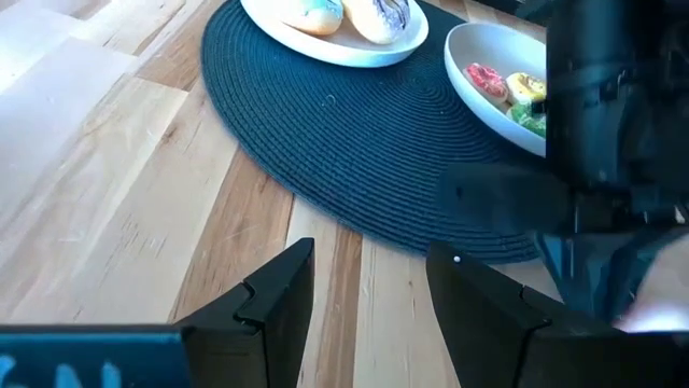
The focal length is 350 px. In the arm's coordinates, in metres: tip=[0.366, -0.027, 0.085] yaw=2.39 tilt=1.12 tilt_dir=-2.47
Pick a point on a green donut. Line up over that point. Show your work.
Green donut: at (532, 122)
Going straight down, the gripper lands at: (320, 349)
Error right in the image ~ 0.175 m
Error up in the image ~ 0.201 m
Image right, in the arm's axes = (cos(yaw), sin(yaw)) = (cos(2.39), sin(2.39)) = (-0.731, 0.683)
Image up, in the arm's axes = (-sin(yaw), cos(yaw)) = (-0.683, -0.731)
Move = error right * image right + error up * image up = 0.175 * (-0.731, 0.683) + 0.201 * (-0.683, -0.731) = (-0.265, -0.027) m
Target = tip + move = (0.366, -0.027) + (-0.265, -0.027) = (0.101, -0.054) m
Length of the move = sqrt((-0.265)**2 + (-0.027)**2) = 0.266 m
Lined up before the move (within 0.02 m)? 0.266 >= 0.02, so no
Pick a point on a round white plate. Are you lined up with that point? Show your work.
Round white plate: at (342, 49)
Going straight down, the gripper lands at: (320, 349)
Error right in the image ~ -0.003 m
Error up in the image ~ 0.226 m
Image right, in the arm's axes = (cos(yaw), sin(yaw)) = (cos(2.39), sin(2.39)) = (-0.731, 0.683)
Image up, in the arm's axes = (-sin(yaw), cos(yaw)) = (-0.683, -0.731)
Move = error right * image right + error up * image up = -0.003 * (-0.731, 0.683) + 0.226 * (-0.683, -0.731) = (-0.152, -0.167) m
Target = tip + move = (0.366, -0.027) + (-0.152, -0.167) = (0.214, -0.194) m
Length of the move = sqrt((-0.152)**2 + (-0.167)**2) = 0.226 m
Lined up (within 0.02 m)? 0.226 >= 0.02, so no
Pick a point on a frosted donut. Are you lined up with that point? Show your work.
Frosted donut: at (379, 17)
Going straight down, the gripper lands at: (320, 349)
Error right in the image ~ 0.029 m
Error up in the image ~ 0.283 m
Image right, in the arm's axes = (cos(yaw), sin(yaw)) = (cos(2.39), sin(2.39)) = (-0.731, 0.683)
Image up, in the arm's axes = (-sin(yaw), cos(yaw)) = (-0.683, -0.731)
Move = error right * image right + error up * image up = 0.029 * (-0.731, 0.683) + 0.283 * (-0.683, -0.731) = (-0.214, -0.187) m
Target = tip + move = (0.366, -0.027) + (-0.214, -0.187) = (0.152, -0.214) m
Length of the move = sqrt((-0.214)**2 + (-0.187)**2) = 0.284 m
Lined up (within 0.02 m)? 0.284 >= 0.02, so no
